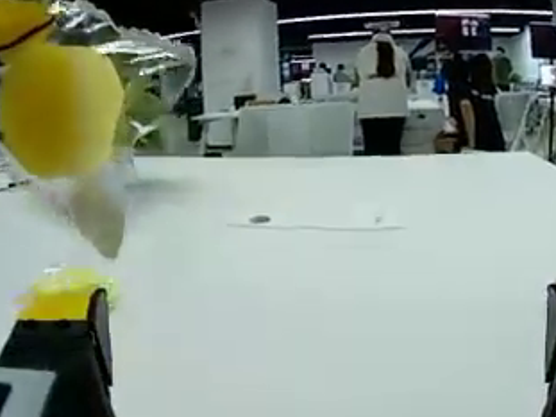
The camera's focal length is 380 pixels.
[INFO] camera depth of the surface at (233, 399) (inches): 11.0
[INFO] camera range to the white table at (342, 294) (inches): 16.6
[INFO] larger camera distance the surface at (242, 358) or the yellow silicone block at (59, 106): surface at (242, 358)
